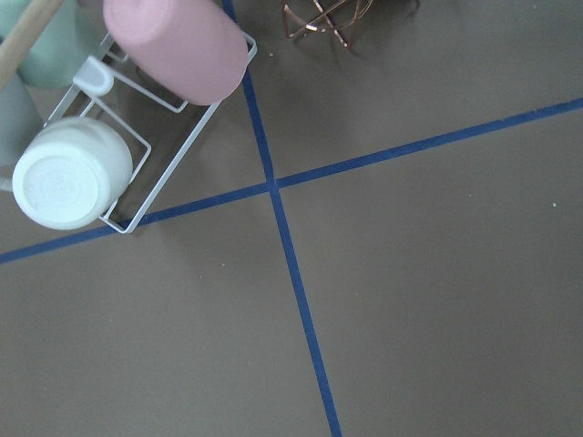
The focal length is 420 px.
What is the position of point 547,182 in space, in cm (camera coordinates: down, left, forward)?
(-3.8, -25.1, 41.6)

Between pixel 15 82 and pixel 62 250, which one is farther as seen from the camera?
pixel 62 250

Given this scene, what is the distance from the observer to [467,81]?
1.380 ft

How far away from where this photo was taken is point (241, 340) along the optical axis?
425 millimetres

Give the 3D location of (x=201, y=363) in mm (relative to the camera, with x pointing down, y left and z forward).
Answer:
(143, 91, 426)

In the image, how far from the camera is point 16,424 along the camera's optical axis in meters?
0.431

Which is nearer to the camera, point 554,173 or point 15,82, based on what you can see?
point 15,82

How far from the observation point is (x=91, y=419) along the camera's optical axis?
1.406ft

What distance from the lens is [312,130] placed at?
0.426 m

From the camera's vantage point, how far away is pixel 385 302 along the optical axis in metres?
0.420

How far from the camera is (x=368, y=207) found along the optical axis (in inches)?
16.63

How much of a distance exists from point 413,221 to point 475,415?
0.200 meters

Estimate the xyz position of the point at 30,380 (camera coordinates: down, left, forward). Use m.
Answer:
(0.163, 0.268, 0.432)

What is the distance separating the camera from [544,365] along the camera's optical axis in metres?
0.413

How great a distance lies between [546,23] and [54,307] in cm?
57.1

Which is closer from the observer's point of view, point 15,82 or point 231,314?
point 15,82

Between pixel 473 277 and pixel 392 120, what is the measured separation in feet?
0.572

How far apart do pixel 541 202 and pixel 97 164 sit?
0.398 meters

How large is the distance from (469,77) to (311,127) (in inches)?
6.44

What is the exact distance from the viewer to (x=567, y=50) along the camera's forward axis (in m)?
0.417

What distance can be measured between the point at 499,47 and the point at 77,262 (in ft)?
1.562
